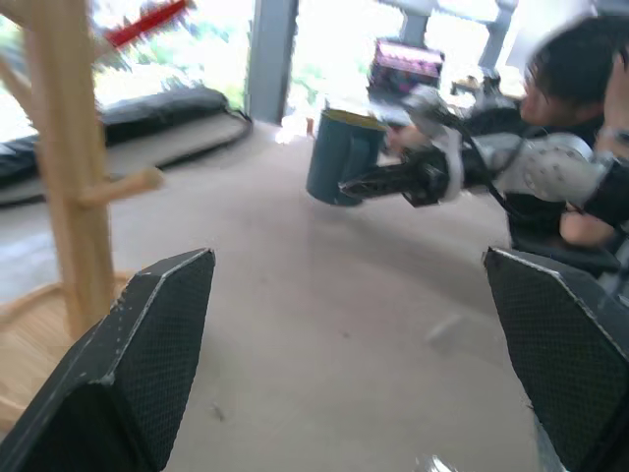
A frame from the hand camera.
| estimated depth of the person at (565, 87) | 0.848m |
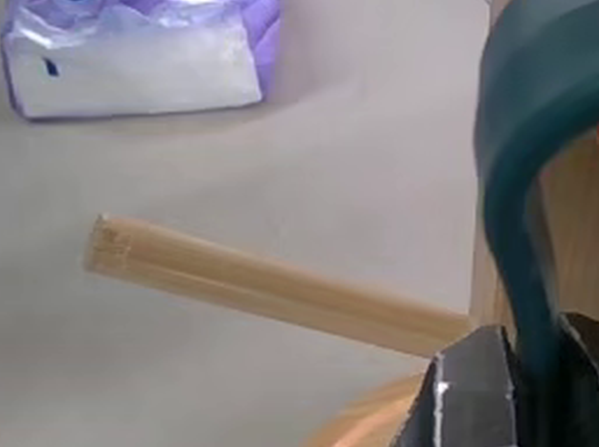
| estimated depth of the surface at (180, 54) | 0.349m |
